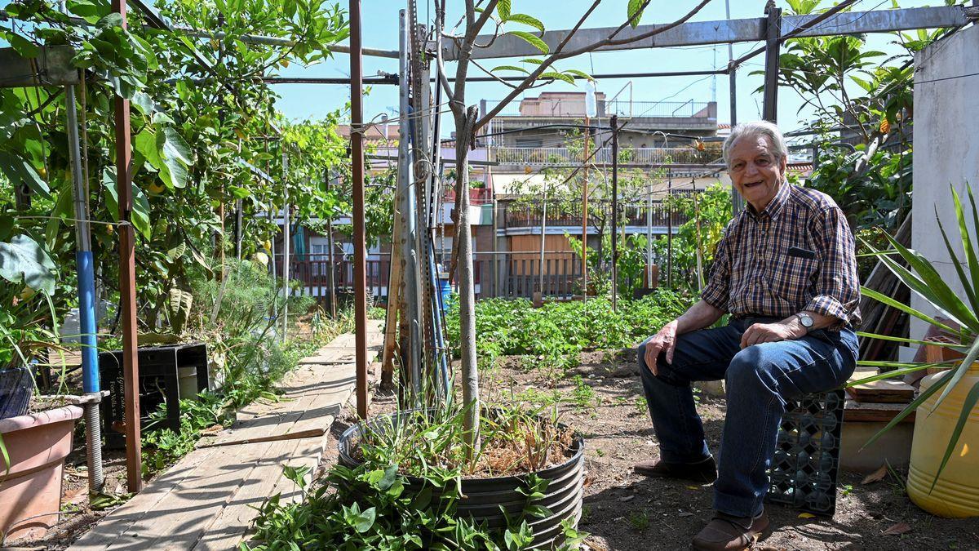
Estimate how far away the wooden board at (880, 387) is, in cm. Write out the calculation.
Edges: (846, 388), (914, 389)
Actual size ≈ 26.5 cm
Size in pixels = √((914 − 846)² + (389 − 388)²) = 68 px
Focal length ≈ 640 px
Depth = focal length × actual size / size in pixels = 640 × 26.5 / 68 = 249.4 cm
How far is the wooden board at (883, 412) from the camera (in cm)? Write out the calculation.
Edges: (843, 412), (915, 413)
Actual size ≈ 27.6 cm
Size in pixels = √((915 − 843)² + (413 − 412)²) = 72 px
Depth = focal length × actual size / size in pixels = 640 × 27.6 / 72 = 245.3 cm
